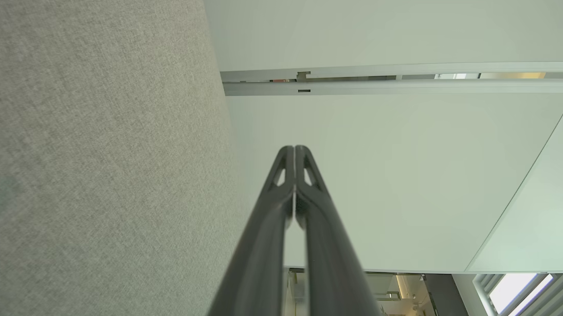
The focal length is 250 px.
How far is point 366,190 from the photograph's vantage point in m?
0.883

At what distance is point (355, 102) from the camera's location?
0.691 metres

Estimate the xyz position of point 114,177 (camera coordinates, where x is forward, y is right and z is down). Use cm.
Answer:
(17.9, -11.8, 1.4)

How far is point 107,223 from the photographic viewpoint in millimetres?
175

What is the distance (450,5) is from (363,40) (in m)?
0.206

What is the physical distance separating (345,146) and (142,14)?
0.675m

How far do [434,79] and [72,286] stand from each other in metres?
0.786

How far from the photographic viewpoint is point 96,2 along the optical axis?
0.153m

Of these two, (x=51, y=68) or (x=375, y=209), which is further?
(x=375, y=209)

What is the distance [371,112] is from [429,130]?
0.183 metres

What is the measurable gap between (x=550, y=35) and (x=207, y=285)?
90.4 cm

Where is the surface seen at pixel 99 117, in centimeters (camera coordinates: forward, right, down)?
(16.3, -12.0, -2.7)

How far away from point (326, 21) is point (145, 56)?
49.5 centimetres

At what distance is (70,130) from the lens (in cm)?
14.5

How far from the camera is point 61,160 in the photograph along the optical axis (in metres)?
0.141

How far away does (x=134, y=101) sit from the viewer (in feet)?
0.634

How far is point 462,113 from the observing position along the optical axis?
67.3 cm

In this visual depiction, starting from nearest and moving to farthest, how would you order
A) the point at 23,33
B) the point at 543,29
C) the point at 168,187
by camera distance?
1. the point at 23,33
2. the point at 168,187
3. the point at 543,29

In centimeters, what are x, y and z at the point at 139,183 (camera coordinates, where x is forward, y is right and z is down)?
(20.3, -11.4, 2.1)

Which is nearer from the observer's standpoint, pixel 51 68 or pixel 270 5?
pixel 51 68

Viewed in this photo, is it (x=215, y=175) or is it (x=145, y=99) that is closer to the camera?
(x=145, y=99)

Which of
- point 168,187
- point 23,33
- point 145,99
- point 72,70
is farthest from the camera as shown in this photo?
point 168,187

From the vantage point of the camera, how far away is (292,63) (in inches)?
25.26
